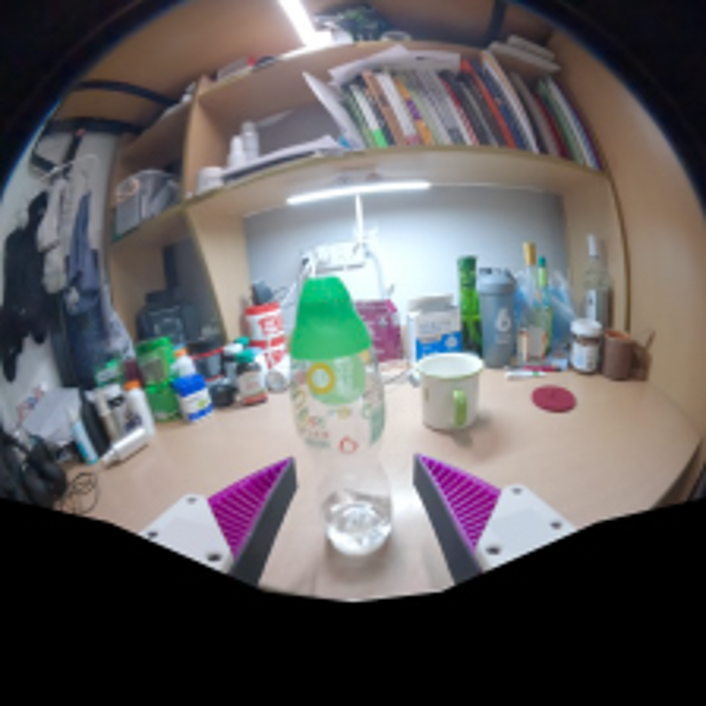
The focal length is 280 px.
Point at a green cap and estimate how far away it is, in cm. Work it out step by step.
Pixel: (329, 326)
Edges: (330, 278), (330, 357)
Size in pixels = 357 - 278 = 79 px
Actual size: about 4.9 cm
Depth = focal length * actual size / size in pixels = 280 * 4.9 / 79 = 17.4 cm
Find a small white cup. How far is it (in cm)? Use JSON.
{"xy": [449, 379], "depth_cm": 34.6}
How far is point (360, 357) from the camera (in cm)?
16.8
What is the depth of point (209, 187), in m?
0.444
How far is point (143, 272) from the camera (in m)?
0.687
